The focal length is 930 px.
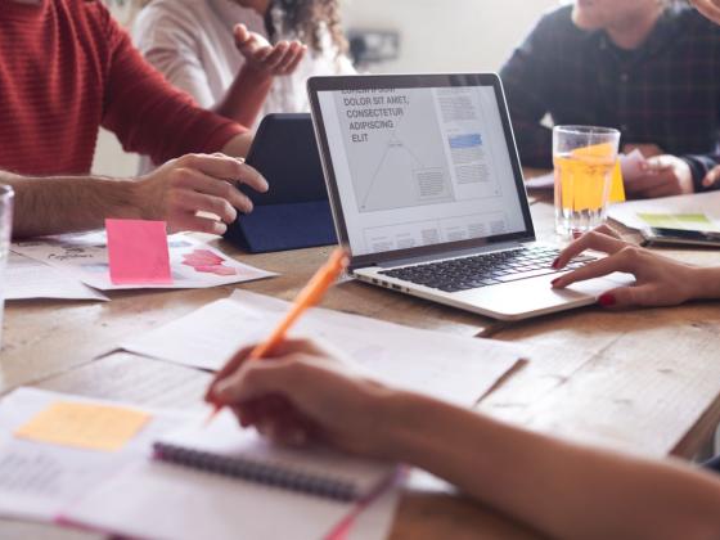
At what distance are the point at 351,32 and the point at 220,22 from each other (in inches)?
40.9

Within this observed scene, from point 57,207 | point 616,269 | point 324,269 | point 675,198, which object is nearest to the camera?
point 324,269

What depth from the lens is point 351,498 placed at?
593 mm

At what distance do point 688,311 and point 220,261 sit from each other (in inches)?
23.2

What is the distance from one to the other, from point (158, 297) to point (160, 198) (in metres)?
0.24

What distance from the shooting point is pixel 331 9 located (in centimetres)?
261

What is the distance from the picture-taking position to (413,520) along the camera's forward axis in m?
0.59

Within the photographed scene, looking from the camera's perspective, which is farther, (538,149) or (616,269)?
(538,149)

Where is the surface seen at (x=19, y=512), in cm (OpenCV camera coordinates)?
(-21, 15, 58)

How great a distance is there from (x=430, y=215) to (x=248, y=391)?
2.08ft

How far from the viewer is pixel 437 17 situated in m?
3.35

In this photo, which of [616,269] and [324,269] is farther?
[616,269]

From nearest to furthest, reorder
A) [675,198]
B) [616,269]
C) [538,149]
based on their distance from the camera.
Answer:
[616,269]
[675,198]
[538,149]

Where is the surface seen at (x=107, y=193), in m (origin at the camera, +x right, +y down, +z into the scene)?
(-0.35, -0.11, 1.30)

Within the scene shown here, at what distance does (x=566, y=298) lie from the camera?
1056mm

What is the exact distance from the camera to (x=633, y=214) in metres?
1.60

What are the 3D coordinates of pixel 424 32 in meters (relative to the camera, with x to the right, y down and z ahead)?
(0.24, -0.86, 3.37)

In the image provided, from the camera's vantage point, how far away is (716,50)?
7.57 feet

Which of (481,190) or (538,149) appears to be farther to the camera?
(538,149)

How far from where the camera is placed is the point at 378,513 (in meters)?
0.59

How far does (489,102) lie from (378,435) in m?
0.84

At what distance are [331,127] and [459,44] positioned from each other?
91.3 inches

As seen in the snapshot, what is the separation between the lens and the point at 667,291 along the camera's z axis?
42.7 inches
